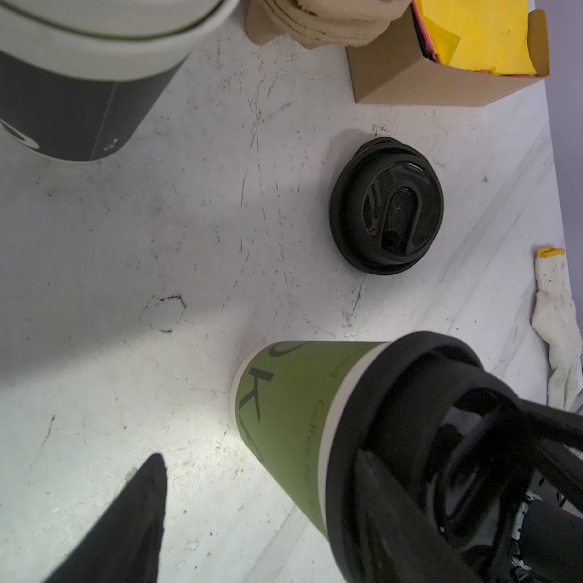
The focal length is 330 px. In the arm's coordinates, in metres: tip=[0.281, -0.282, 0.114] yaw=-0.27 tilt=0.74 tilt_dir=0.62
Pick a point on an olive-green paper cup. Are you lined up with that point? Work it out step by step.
Olive-green paper cup: at (284, 420)
Spot straight below the gripper: (175, 398)
Error right in the image ≈ 0.026 m
Error up in the image ≈ 0.003 m
Image right, in the arm's axes = (cos(yaw), sin(yaw)) = (cos(-0.27), sin(-0.27)) = (0.964, -0.267)
Image up, in the arm's axes = (-sin(yaw), cos(yaw)) = (0.267, 0.964)
Move = error right × image right + error up × image up = 0.026 × (0.964, -0.267) + 0.003 × (0.267, 0.964) = (0.026, -0.004) m
Goal = tip + move = (0.281, -0.282) + (0.026, -0.004) = (0.307, -0.286) m
Distance to move = √(0.026² + (-0.004)²) = 0.026 m
Lined up (within 0.02 m)? 0.026 ≥ 0.02, so no
